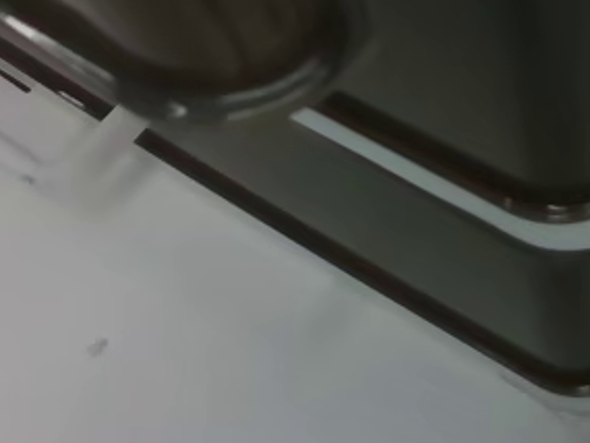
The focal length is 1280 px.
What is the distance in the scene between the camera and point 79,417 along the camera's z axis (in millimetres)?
337

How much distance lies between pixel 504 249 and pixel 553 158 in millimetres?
45

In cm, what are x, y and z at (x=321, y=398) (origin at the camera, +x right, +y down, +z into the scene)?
(0.7, 4.5, 32.7)

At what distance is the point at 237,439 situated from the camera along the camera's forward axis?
327 millimetres

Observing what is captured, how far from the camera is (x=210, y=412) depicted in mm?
331

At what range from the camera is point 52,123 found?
37.4cm

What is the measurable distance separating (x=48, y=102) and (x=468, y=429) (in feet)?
0.509

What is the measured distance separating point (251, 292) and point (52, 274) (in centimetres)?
5.6

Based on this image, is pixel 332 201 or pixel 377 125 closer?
pixel 377 125

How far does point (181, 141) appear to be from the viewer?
340 millimetres

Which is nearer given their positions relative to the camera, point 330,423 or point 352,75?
point 352,75

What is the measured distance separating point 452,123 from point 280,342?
13.7 centimetres

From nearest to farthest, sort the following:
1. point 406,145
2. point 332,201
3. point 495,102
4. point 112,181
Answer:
1. point 495,102
2. point 406,145
3. point 332,201
4. point 112,181

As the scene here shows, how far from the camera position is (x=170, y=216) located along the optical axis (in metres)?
0.352

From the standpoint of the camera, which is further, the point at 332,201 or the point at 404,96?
the point at 332,201

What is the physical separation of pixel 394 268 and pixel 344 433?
4.5 centimetres

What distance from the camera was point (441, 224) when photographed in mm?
255

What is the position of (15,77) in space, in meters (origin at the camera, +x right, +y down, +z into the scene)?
(-0.083, -0.043, 0.383)

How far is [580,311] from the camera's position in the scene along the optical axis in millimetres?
260

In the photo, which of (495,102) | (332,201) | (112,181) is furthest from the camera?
(112,181)

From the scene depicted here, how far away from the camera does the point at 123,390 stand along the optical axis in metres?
0.337

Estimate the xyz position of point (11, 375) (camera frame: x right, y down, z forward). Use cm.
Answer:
(-7.5, 4.1, 34.4)

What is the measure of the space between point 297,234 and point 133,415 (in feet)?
0.205
